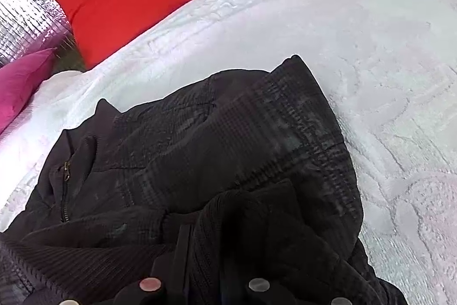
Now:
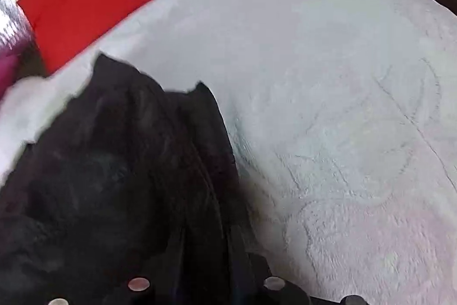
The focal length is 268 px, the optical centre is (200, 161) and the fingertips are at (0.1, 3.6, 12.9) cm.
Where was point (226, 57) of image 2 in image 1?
[302, 44]
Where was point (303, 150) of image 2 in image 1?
[400, 132]
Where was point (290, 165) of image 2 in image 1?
[390, 146]
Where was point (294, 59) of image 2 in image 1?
[373, 48]
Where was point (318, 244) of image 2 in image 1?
[429, 223]
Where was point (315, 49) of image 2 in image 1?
[391, 40]
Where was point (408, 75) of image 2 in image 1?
out of view
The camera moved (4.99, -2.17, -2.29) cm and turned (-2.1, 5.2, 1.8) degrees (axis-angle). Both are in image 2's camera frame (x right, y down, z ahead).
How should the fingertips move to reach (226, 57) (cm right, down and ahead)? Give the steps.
Match in image 1: (302, 44)
Lens distortion: too large to triangulate
Estimated depth ~ 26.6 cm
Right of the camera ~ 2.8 cm
Down from the camera ~ -11.0 cm
From the fingertips = (right, down, depth) - fingertips = (2.8, -11.0, 26.6) - (0.1, 3.6, 12.9) = (2.7, -14.6, 13.7) cm
Between the fingers? no
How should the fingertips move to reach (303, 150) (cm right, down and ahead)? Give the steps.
Match in image 1: (400, 132)
Lens distortion: too large to triangulate
Estimated depth ~ 17.4 cm
Right of the camera ~ 7.1 cm
Down from the camera ~ -0.8 cm
From the fingertips = (right, down, depth) - fingertips = (7.1, -0.8, 17.4) - (0.1, 3.6, 12.9) = (7.0, -4.4, 4.5) cm
Between the fingers? no
